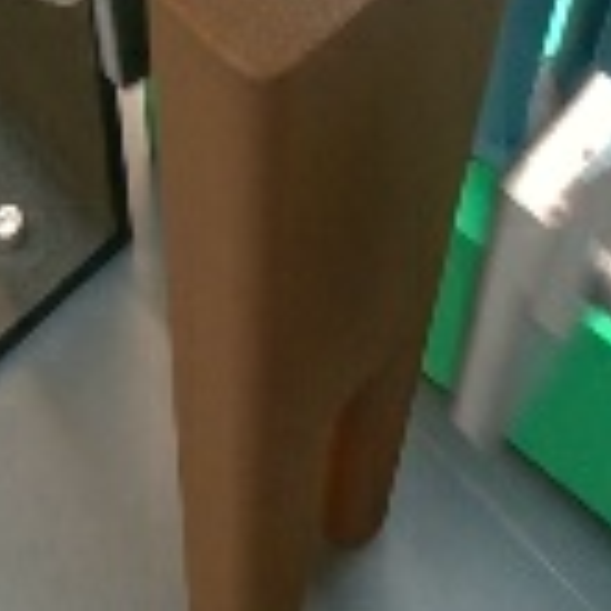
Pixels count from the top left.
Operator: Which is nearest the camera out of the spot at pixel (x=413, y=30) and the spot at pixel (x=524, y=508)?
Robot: Looks like the spot at pixel (x=413, y=30).
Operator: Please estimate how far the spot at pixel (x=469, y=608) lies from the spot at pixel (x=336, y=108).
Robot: My estimate is 149 millimeters.
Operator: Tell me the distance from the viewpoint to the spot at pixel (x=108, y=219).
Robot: About 275 millimeters.
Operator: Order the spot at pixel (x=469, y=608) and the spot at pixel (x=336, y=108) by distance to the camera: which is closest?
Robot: The spot at pixel (x=336, y=108).
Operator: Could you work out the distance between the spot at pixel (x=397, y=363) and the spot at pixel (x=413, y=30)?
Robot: That's roughly 78 millimeters.
